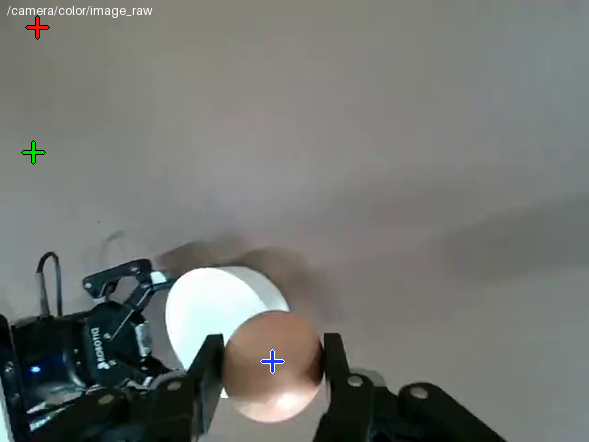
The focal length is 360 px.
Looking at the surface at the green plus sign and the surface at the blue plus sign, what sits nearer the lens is the surface at the blue plus sign.
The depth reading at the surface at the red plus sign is 16.4 inches.
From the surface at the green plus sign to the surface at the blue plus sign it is 20.2 inches.
